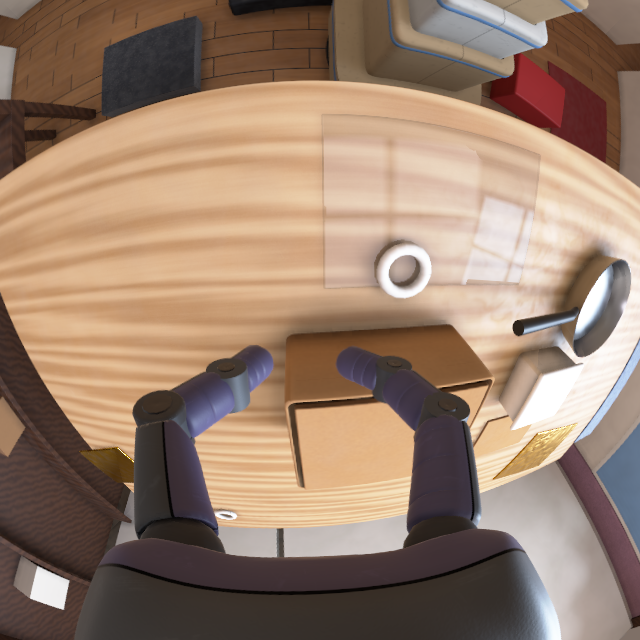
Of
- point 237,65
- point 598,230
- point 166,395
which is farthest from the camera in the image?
point 237,65

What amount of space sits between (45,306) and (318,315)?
0.45 meters

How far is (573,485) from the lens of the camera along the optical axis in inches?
50.65

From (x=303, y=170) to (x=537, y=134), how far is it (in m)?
0.33

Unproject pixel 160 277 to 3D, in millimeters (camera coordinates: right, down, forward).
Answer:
(-198, -53, 305)

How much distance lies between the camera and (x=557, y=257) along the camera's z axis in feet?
1.09

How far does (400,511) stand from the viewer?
0.76 meters

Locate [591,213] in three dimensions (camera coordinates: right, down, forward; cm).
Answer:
(46.7, -18.3, 29.1)

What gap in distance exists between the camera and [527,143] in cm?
24.4

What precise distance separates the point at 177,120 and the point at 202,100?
0.03 metres

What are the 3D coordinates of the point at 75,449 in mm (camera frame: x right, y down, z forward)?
(-1403, 743, 1041)

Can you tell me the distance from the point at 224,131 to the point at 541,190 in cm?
41.4

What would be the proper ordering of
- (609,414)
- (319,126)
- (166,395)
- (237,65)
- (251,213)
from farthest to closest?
(609,414) > (237,65) > (251,213) > (319,126) > (166,395)

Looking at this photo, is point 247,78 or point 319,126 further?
point 247,78

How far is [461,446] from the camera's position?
68 millimetres

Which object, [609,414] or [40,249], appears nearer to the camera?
[40,249]

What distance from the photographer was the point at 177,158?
0.780 feet

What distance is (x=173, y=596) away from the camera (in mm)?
21

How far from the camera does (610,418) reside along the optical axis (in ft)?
3.60

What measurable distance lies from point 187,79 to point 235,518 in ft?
4.71

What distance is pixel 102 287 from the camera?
300mm

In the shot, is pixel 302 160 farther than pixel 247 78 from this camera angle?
No

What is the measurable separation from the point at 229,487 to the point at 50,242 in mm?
634
